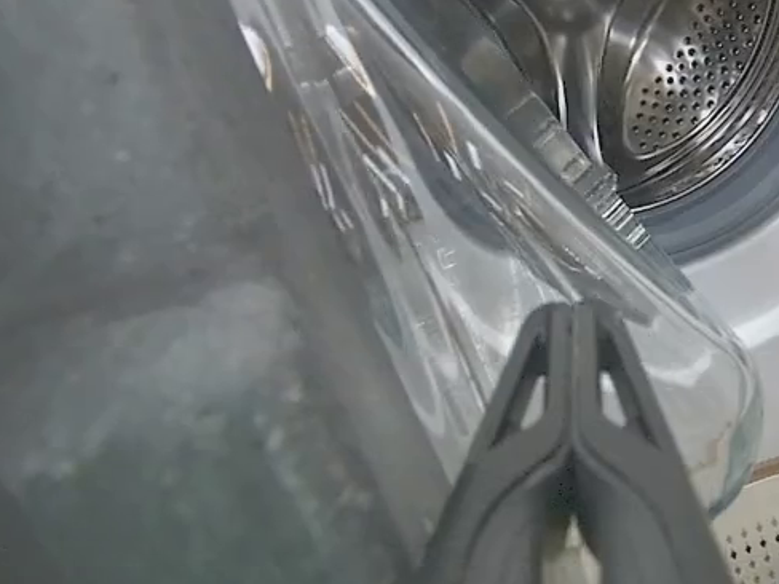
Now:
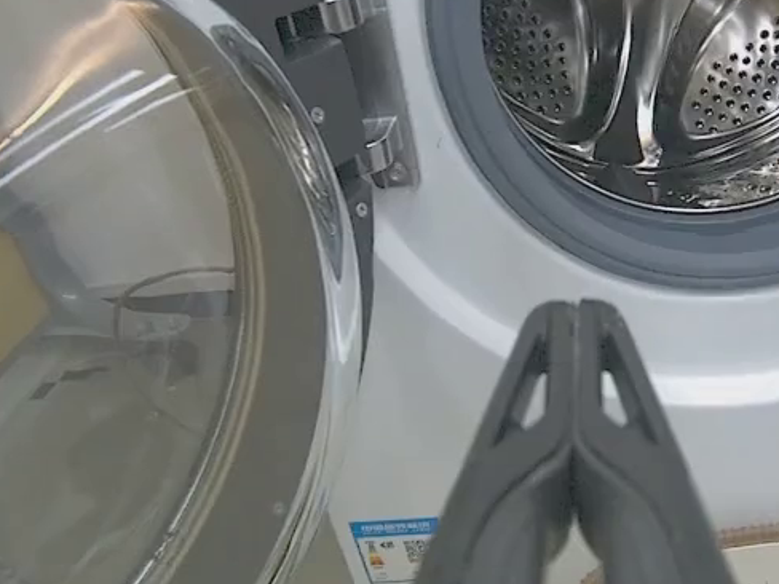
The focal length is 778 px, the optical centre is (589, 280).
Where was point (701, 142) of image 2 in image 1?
[648, 160]
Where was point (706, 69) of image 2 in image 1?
[636, 95]
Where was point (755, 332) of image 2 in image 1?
[707, 297]
